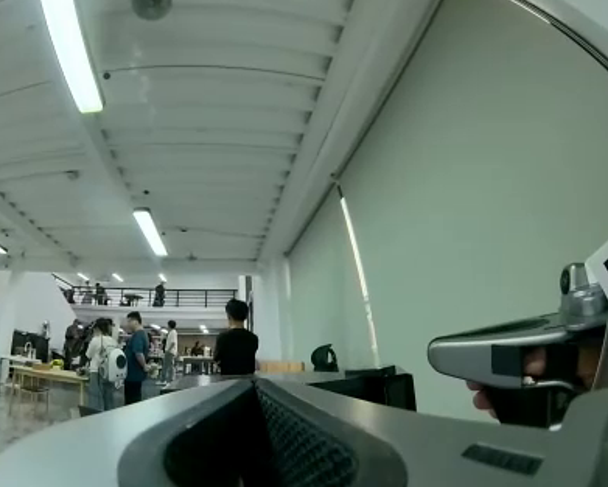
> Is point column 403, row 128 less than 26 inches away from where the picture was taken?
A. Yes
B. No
B
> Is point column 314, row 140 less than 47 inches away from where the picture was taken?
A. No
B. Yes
A
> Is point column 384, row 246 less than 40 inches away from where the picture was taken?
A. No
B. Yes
A
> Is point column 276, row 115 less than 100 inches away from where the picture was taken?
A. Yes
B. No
A
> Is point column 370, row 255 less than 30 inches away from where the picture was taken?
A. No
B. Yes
A
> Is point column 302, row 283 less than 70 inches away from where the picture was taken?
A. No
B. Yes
A
